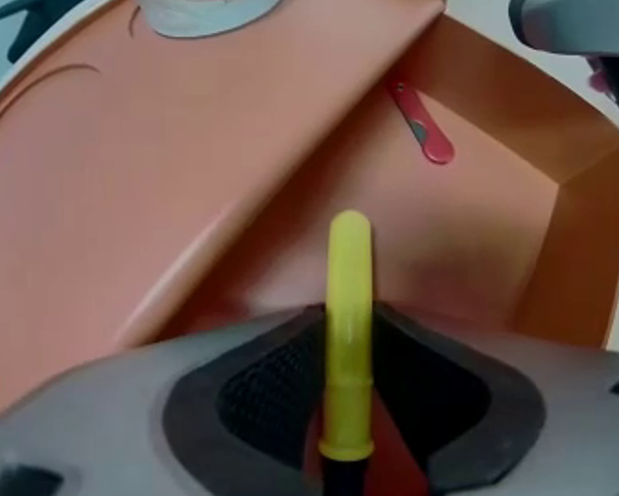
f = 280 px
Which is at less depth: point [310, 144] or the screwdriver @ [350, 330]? Point [310, 144].
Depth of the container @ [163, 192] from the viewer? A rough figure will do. 7 centimeters.
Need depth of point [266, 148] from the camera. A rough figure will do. 7 centimeters.
